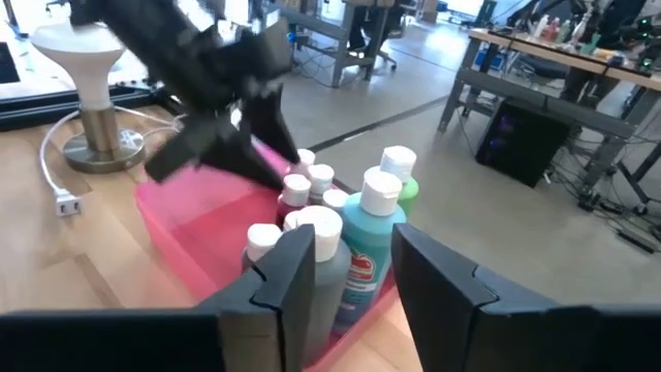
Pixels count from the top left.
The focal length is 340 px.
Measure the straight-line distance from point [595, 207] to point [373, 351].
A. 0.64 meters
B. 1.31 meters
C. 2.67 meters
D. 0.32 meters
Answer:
C
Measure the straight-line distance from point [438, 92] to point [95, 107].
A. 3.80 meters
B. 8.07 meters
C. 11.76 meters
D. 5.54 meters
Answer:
A
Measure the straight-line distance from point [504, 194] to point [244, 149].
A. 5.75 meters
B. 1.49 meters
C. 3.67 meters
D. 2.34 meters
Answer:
D
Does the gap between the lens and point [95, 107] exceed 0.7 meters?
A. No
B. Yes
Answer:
A
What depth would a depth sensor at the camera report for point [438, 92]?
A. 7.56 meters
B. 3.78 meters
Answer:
B
